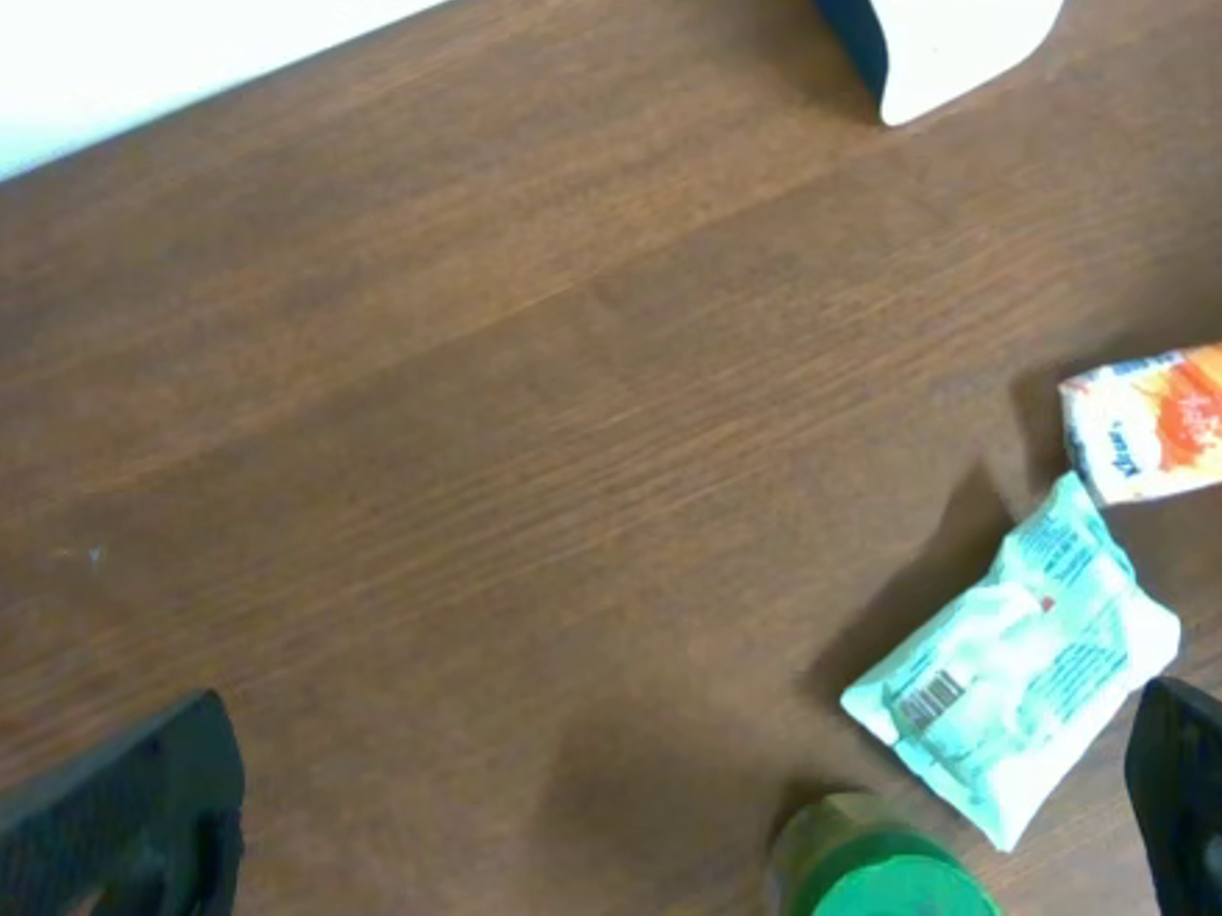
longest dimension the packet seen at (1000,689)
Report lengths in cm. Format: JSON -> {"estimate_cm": 11.2}
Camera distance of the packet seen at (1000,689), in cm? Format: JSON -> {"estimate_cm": 34.0}
